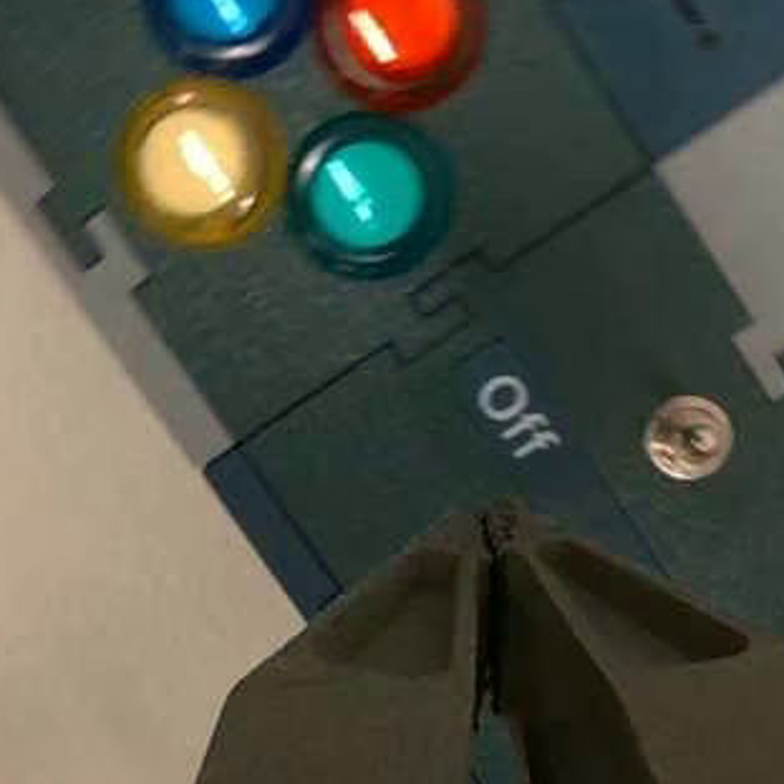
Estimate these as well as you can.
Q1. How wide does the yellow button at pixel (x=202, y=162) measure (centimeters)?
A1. 3.1 centimeters

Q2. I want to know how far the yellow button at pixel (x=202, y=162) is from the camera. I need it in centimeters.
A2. 20.3 centimeters

